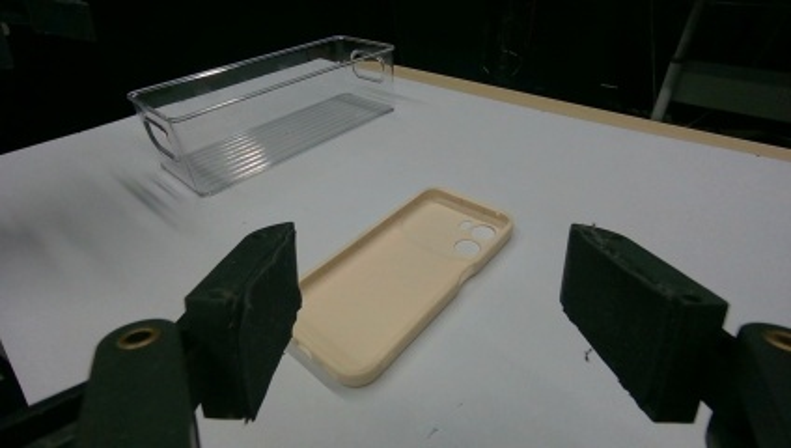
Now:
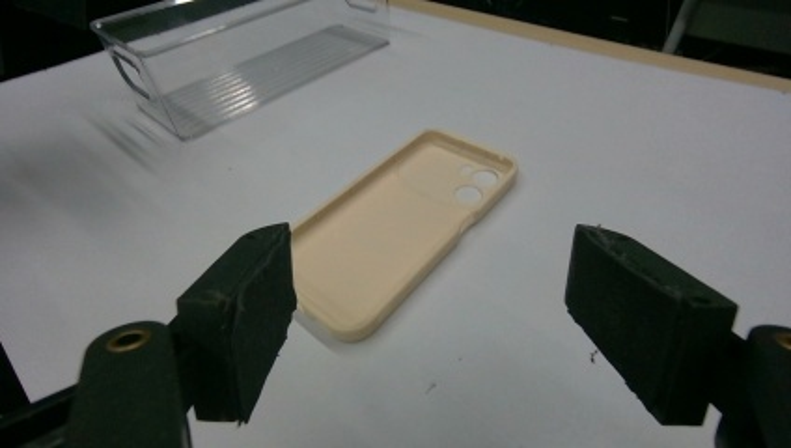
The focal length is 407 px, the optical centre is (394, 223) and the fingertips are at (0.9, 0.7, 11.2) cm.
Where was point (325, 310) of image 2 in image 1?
[331, 356]
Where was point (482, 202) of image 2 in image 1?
[480, 255]
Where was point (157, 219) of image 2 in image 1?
[173, 265]
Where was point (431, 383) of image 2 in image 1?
[433, 428]
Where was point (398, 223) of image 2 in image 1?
[401, 274]
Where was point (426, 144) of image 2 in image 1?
[428, 201]
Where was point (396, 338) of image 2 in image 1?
[399, 384]
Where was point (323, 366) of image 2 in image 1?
[328, 410]
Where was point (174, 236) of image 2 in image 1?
[189, 283]
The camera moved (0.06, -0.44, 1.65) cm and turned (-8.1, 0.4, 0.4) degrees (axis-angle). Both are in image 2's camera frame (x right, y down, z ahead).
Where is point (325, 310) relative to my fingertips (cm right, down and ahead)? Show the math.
In image 1: (331, 356)
Lens distortion: small
Corrected for the turn = (331, 356) rotated by (8.1, -0.4, -0.4) degrees = (331, 295)
Shift in y = 295 - 310 = -15 px
Pixels from centre = 295 - 223 = 72 px
Depth = (focal length * move down - pixels from centre * move ahead) / shift = (407 * (-0.44) - 72 * 1.65) / (-15) = (-179.08 - 118.8) / (-15) = -297.88 / (-15) = 19.9 cm
Right of the camera = (x - centre x) * depth / focal length = (325 - 394) * 19.9 / 407 = -3.4 cm
Down from the camera = (y - centre y) * depth / focal length = (310 - 223) * 19.9 / 407 = 4.3 cm
Offset = (right, down, depth) - fingertips = (-3.4, 4.3, 19.9) - (0.9, 0.7, 11.2) = (-4.3, 3.6, 8.7) cm
Is that point where the fingertips would close? no
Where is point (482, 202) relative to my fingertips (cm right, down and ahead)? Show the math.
In image 1: (480, 255)
Lens distortion: small
Corrected for the turn = (480, 255) rotated by (8.1, -0.4, -0.4) degrees = (477, 197)
Shift in x = 477 - 482 = -5 px, too small to triangulate
Estimated depth ~ 25.0 cm
Right of the camera = (x - centre x) * depth / focal length = (482 - 394) * 25.0 / 407 = 5.4 cm
Down from the camera = (y - centre y) * depth / focal length = (202 - 223) * 25.0 / 407 = -1.3 cm
Offset = (right, down, depth) - fingertips = (5.4, -1.3, 25.0) - (0.9, 0.7, 11.2) = (4.5, -2.0, 13.8) cm
Is that point where the fingertips would close? no
